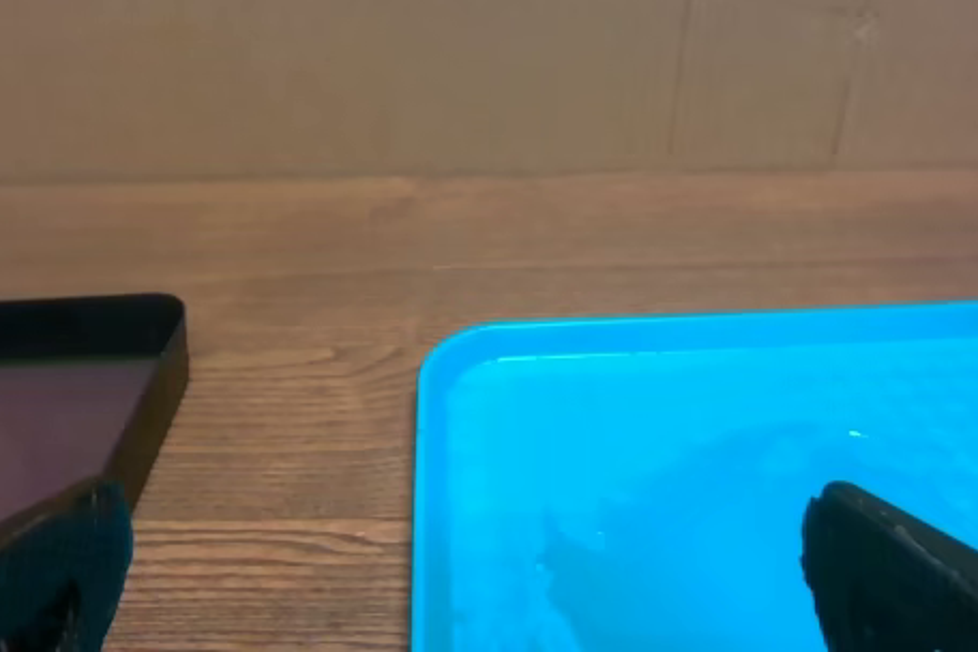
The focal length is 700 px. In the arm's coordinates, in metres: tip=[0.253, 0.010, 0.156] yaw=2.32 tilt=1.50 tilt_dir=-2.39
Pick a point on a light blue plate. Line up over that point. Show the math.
Light blue plate: pixel (631, 440)
Going straight down, the gripper lands: below the picture
Offset right in the picture ≈ 0.076 m
Offset up in the picture ≈ 0.180 m
Picture right, in the arm's axes = (cos(yaw), sin(yaw)) = (cos(2.32), sin(2.32)) = (-0.681, 0.732)
Picture up, in the arm's axes = (-sin(yaw), cos(yaw)) = (-0.732, -0.681)
Move = offset right * picture right + offset up * picture up = 0.076 * (-0.681, 0.732) + 0.180 * (-0.732, -0.681) = (-0.184, -0.067) m
Goal = tip + move = (0.253, 0.010) + (-0.184, -0.067) = (0.069, -0.057) m
Distance to move = sqrt((-0.184)^2 + (-0.067)^2) = 0.196 m
Lined up before moving (within 0.02 m)? 0.196 >= 0.02, so no
